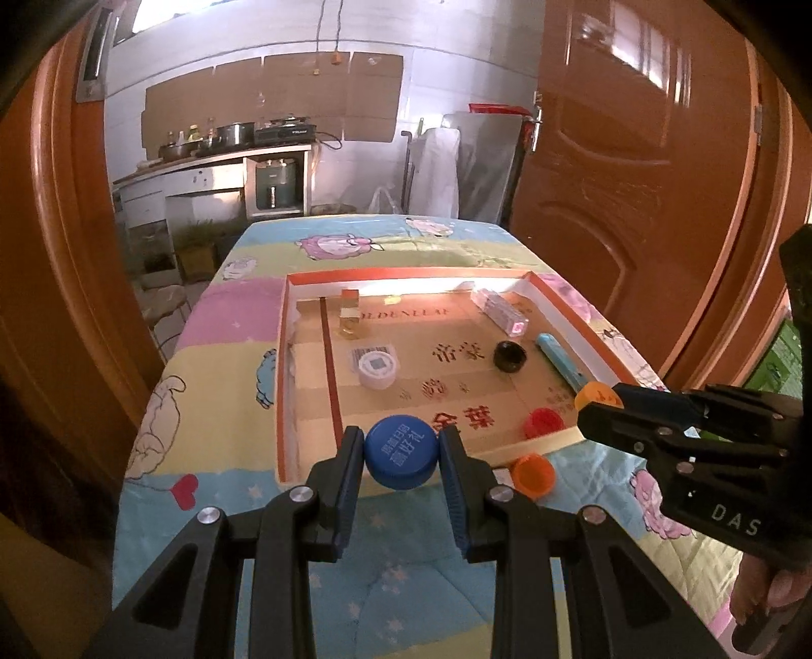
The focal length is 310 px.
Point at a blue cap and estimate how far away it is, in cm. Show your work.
Pixel: (401, 449)
Opposite edges: (401, 414), (401, 489)
Apparent size = 489 - 414 = 75 px
True size ≈ 3.0 cm
Distance = focal length × true size / apparent size = 310 × 3.0 / 75 = 12.4 cm
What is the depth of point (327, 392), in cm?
22.5
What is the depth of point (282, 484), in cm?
14.0
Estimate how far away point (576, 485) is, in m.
0.186
